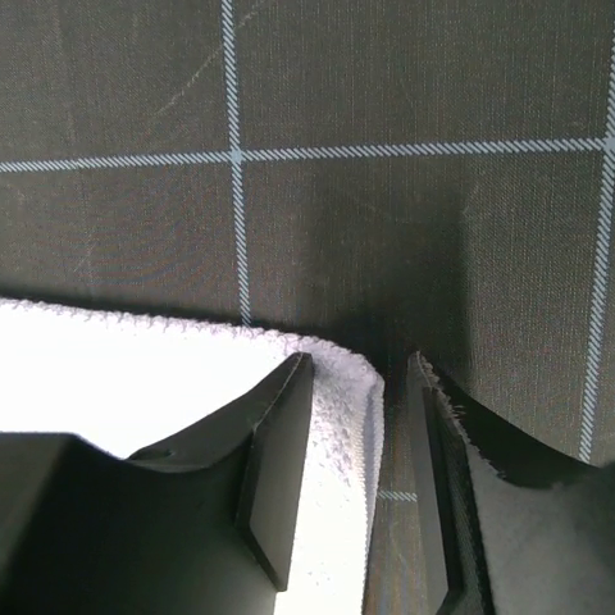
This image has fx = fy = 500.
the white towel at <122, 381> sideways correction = Left: 3.0 in
